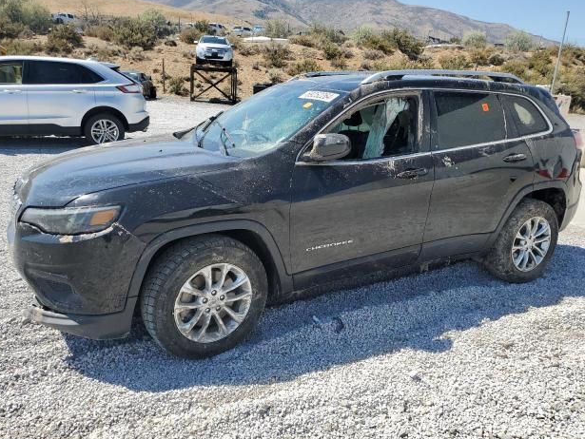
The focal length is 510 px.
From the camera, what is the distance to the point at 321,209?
132 inches

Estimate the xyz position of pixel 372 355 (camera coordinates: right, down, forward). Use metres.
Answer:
(0.52, 0.89, 3.32)

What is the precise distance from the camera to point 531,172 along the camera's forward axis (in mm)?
4305

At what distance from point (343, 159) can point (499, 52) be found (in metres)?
41.4

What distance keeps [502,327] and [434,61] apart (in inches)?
1447

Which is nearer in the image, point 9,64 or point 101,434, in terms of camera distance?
point 101,434

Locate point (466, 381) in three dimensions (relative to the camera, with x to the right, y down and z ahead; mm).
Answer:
(1057, 985, 3085)

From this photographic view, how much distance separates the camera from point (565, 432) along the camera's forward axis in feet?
8.83

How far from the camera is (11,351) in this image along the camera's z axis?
3.19 meters

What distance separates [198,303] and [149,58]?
30.9 m

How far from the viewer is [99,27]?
3889cm

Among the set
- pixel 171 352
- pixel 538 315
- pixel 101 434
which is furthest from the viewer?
pixel 538 315

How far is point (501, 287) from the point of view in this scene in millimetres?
4467

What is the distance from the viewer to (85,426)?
262 cm

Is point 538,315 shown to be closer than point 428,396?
No

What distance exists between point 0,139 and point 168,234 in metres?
9.49

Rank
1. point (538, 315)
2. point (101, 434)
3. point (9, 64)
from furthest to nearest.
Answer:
1. point (9, 64)
2. point (538, 315)
3. point (101, 434)

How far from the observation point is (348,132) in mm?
3725

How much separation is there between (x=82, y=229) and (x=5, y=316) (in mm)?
1329

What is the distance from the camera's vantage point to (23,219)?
293 centimetres

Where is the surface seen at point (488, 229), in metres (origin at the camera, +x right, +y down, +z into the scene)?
(1.64, 0.08, 4.23)

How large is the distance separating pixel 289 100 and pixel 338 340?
6.01 ft

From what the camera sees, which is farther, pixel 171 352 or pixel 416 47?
pixel 416 47
